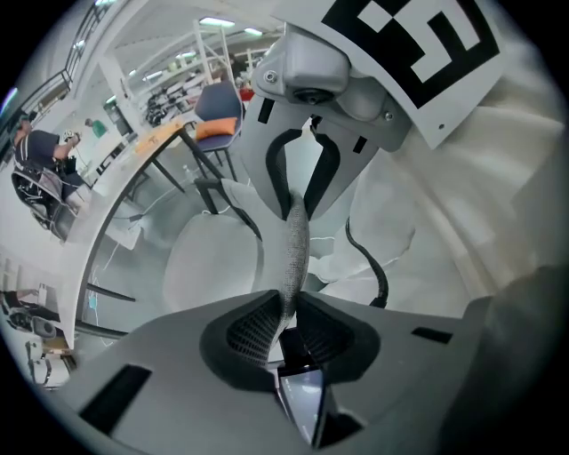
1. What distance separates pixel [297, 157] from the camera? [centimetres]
146.3 centimetres
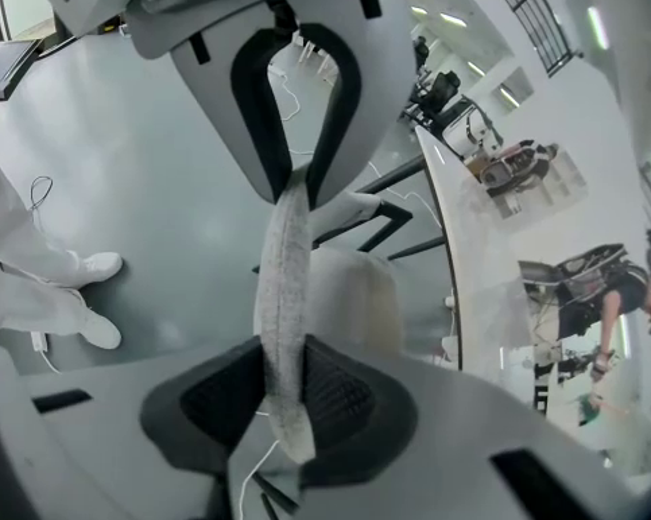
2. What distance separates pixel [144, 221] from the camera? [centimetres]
64.1 centimetres
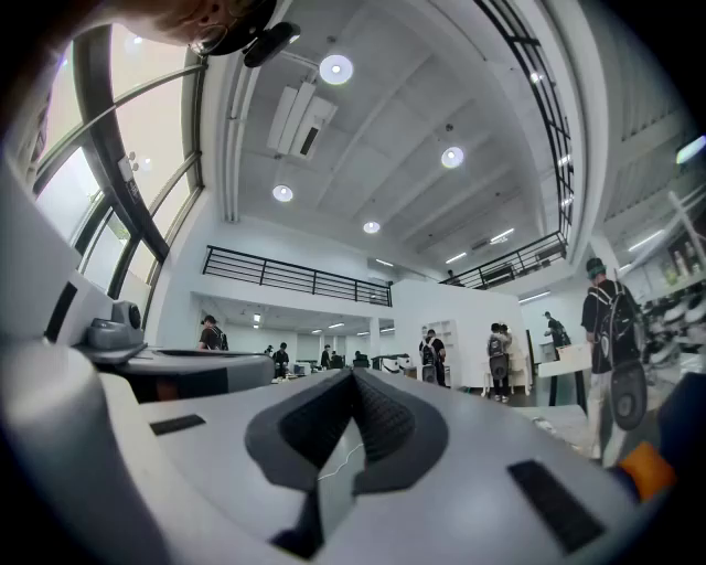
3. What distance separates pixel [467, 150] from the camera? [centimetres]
315.0 centimetres
